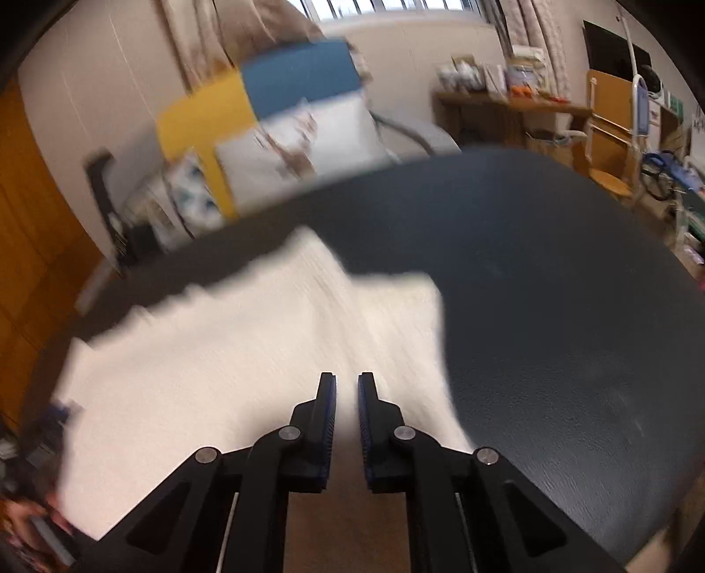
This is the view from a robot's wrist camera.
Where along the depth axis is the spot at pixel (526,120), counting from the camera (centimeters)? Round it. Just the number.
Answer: 70
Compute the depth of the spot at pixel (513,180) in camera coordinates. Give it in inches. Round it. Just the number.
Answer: 10
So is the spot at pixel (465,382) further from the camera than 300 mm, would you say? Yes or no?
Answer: no
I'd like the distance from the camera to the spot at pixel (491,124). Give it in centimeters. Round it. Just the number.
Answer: 80
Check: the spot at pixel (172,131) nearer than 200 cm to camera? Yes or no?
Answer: yes
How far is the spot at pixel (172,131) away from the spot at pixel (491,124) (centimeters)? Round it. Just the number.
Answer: 124
